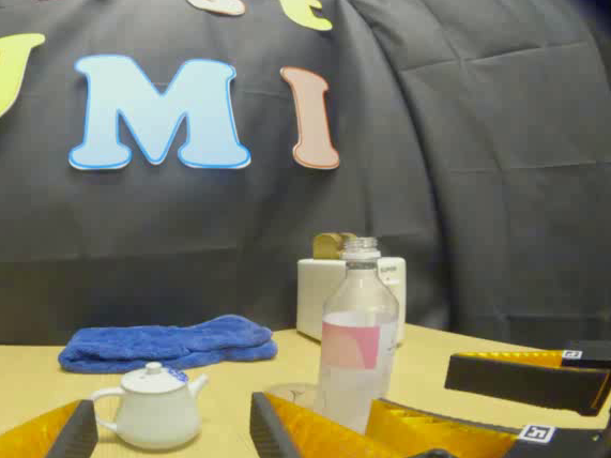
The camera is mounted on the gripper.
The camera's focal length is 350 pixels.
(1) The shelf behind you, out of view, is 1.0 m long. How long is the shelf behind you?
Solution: The shelf behind you is 1.0 m long.
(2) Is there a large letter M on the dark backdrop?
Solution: Yes, there is.
(3) how much farther is the surface at x=196, y=270 compared to the blue cloth at x=168, y=344
Solution: Approx. 5.8 in.
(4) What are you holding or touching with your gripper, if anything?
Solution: Nothing that can be clearly seen.
(5) Please identify which of the teapot at x=154, y=407 and the surface at x=319, y=180 is nearest the camera.
Solution: The teapot at x=154, y=407.
(6) what's the real distance the surface at x=196, y=270 to the surface at x=355, y=181
Solution: Approx. 19.0 in.
(7) Is the surface at x=355, y=181 nearer to the camera than the surface at x=86, y=146, or the other way round?
Solution: The surface at x=86, y=146.
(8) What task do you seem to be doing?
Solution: Unclear; perhaps reaching for something on the table.
